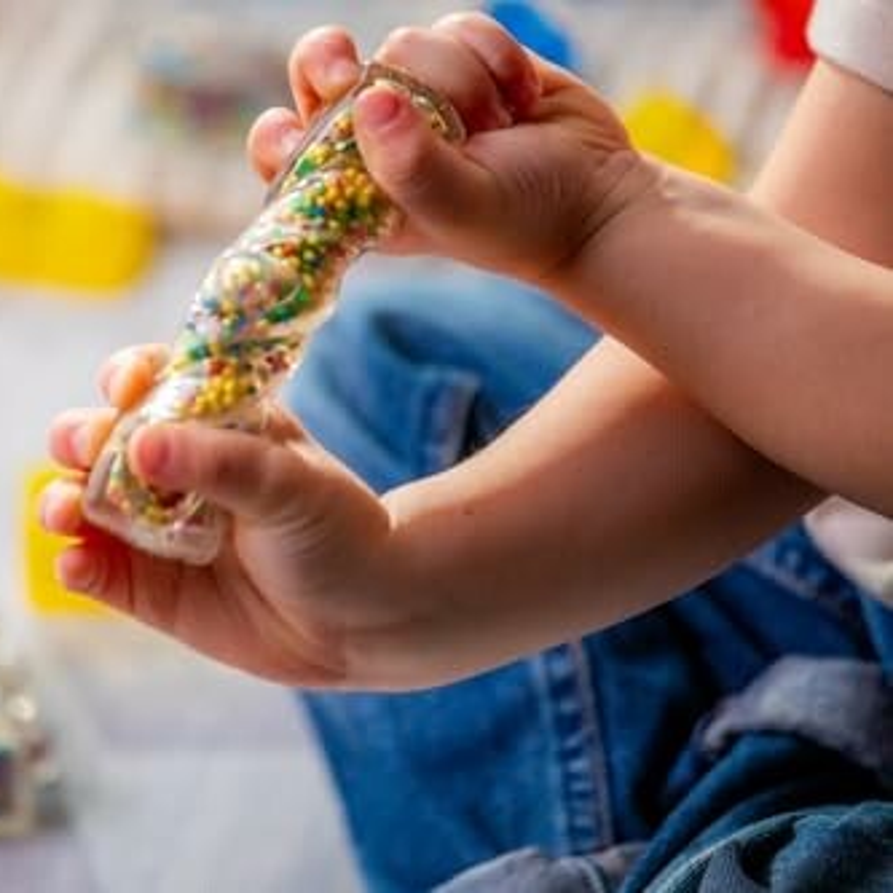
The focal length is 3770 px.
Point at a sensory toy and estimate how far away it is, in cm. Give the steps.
Pixel: (256, 323)
Opposite edges: (122, 537), (406, 76)
Size in pixels = √((406 − 122)² + (537 − 76)²) = 541 px
Physical size ≈ 12.7 cm
Depth = focal length × physical size ÷ size in pixels = 3770 × 12.7 ÷ 541 = 88.5 cm
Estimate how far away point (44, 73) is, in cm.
144.4
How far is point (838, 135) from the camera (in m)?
0.974
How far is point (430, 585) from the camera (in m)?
0.921
